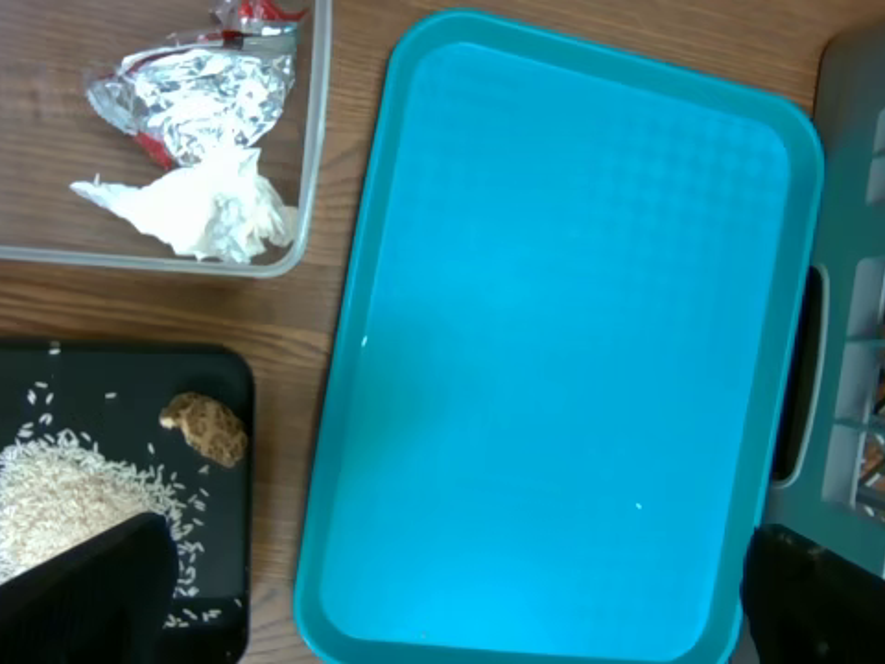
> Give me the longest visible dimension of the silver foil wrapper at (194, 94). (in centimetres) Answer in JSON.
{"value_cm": 9.4}
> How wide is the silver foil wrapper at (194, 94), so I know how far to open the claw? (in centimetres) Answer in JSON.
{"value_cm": 5.2}
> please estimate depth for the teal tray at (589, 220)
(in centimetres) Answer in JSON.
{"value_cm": 39.3}
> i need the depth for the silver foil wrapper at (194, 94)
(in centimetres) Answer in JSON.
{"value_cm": 29.4}
